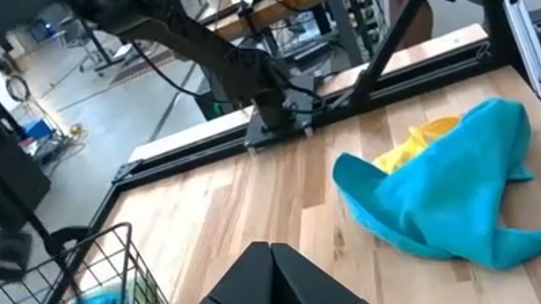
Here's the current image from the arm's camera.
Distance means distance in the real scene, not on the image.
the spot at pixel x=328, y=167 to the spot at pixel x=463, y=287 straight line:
11 inches
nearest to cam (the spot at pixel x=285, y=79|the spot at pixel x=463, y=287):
The spot at pixel x=463, y=287
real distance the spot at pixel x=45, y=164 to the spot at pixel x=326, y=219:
168 inches
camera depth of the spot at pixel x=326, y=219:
22 inches
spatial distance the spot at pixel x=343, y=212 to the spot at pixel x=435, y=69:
13 inches
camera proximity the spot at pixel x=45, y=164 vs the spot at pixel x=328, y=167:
The spot at pixel x=328, y=167
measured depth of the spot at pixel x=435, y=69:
29 inches
